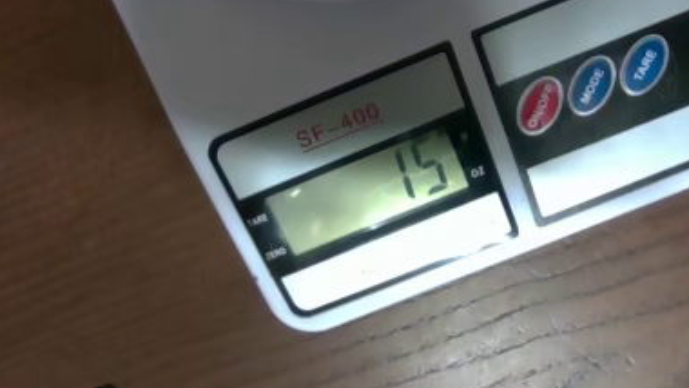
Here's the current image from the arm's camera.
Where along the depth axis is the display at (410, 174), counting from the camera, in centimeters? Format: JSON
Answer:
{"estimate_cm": 15.7}
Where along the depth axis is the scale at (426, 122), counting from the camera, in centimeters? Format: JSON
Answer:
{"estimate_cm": 15.2}
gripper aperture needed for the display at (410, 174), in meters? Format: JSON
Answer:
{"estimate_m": 0.018}
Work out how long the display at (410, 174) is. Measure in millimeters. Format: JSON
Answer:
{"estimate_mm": 50}
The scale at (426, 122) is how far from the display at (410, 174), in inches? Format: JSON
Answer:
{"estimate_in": 0.6}
